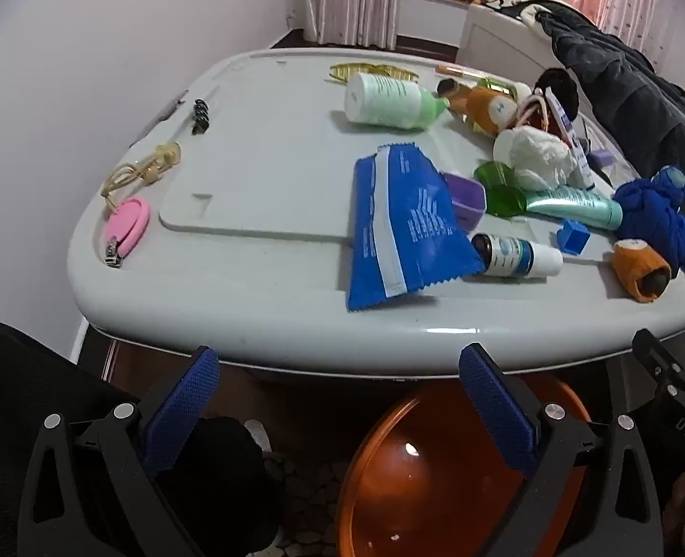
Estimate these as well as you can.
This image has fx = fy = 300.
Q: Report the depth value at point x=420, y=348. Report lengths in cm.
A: Around 13.2 cm
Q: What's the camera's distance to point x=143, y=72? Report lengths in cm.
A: Around 41.7 cm
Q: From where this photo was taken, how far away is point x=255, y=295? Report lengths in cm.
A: Around 14.0 cm
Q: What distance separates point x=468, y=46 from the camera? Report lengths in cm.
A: Around 97.3 cm
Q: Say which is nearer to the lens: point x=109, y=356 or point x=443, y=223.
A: Point x=443, y=223
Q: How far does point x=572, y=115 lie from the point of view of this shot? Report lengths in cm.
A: Around 18.5 cm
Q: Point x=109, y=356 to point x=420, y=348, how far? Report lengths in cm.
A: Around 58.6 cm
